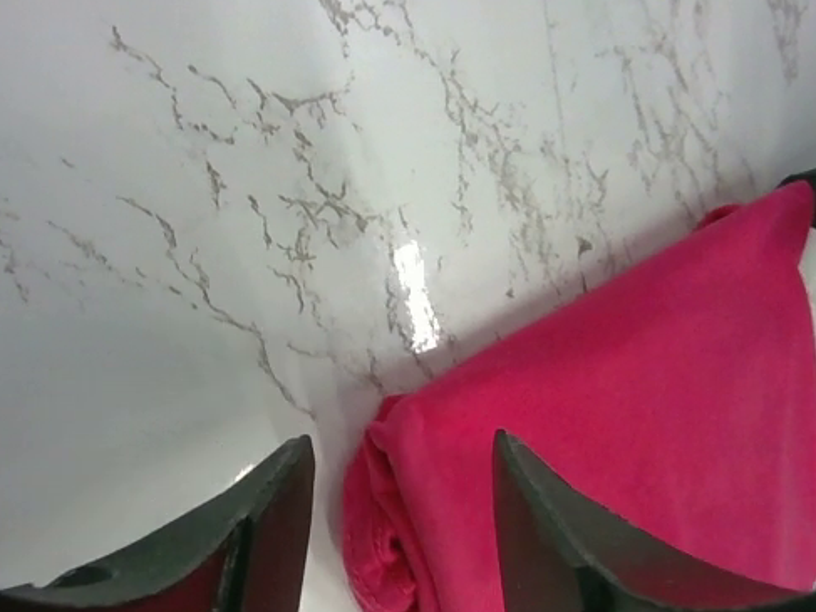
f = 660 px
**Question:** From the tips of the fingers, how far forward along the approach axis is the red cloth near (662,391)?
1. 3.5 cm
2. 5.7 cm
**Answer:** 2. 5.7 cm

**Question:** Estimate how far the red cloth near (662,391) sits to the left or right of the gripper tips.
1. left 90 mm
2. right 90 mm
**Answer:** 2. right 90 mm

